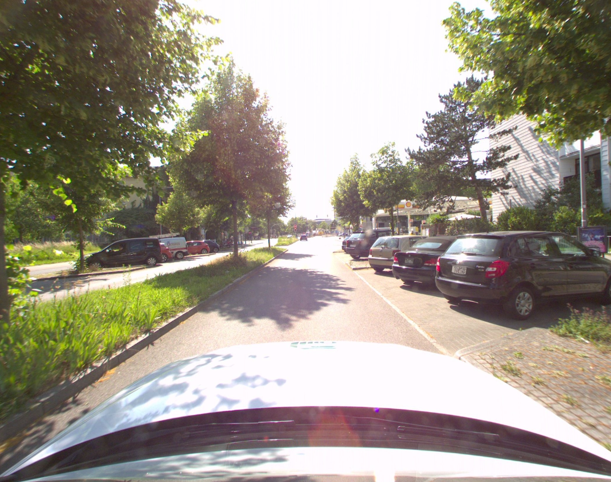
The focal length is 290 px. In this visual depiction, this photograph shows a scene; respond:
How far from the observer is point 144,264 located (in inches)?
689

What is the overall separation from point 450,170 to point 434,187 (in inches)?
72.0

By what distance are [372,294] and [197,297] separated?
4167mm

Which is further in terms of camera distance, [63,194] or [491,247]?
[491,247]

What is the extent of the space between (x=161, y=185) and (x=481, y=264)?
214 inches

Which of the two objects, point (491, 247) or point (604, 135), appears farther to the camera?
point (491, 247)

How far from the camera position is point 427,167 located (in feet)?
85.5

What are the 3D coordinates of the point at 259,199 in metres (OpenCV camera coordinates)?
(-2.40, -2.17, 14.97)

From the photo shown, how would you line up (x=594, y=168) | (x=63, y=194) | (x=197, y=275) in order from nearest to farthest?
(x=63, y=194), (x=197, y=275), (x=594, y=168)

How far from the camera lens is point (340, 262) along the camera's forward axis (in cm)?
1518

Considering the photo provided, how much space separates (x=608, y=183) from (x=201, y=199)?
71.9 ft

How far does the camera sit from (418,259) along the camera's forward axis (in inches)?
292

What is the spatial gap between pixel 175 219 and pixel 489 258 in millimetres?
25282

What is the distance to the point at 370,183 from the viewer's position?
556 inches

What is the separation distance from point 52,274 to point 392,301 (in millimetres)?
18338

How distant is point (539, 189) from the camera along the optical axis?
22.2m

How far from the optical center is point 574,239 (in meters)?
5.44

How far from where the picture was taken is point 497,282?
4782mm

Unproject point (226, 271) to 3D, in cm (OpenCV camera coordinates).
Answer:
(-290, 111, 1059)

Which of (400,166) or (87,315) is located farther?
(400,166)

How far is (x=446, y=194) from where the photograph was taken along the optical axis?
77.9 ft

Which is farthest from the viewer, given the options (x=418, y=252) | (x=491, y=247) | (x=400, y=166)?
(x=400, y=166)

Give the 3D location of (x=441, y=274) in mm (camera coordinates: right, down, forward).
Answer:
(2818, 674, 5872)
